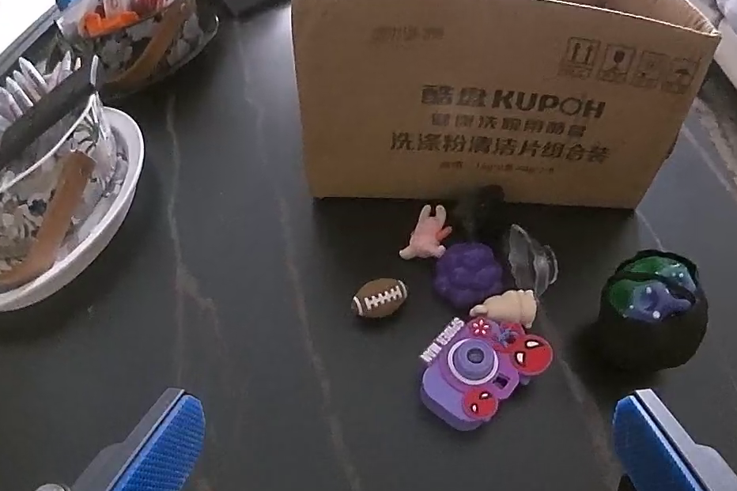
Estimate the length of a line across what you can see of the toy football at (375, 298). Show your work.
Actual size ≈ 2.9 cm
Endpoints: (353, 298), (406, 298)
Apparent size = 406 - 353 = 53 px
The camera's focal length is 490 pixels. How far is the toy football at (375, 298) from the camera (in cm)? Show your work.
Distance = focal length · actual size / apparent size = 490 · 2.9 / 53 = 26.8 cm
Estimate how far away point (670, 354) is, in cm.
22.2
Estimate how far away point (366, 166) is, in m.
0.299
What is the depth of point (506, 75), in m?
0.242
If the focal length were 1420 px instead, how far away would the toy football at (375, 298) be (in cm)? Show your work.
Distance = focal length · actual size / apparent size = 1420 · 2.9 / 53 = 77.7 cm
